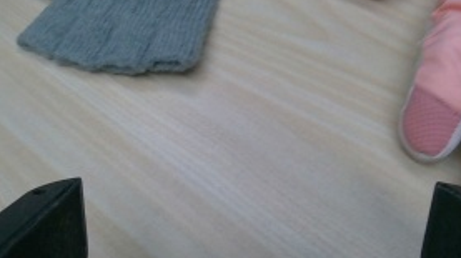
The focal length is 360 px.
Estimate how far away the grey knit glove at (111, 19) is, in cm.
18.3
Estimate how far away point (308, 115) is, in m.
0.154
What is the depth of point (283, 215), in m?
0.133
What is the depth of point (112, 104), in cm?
16.2
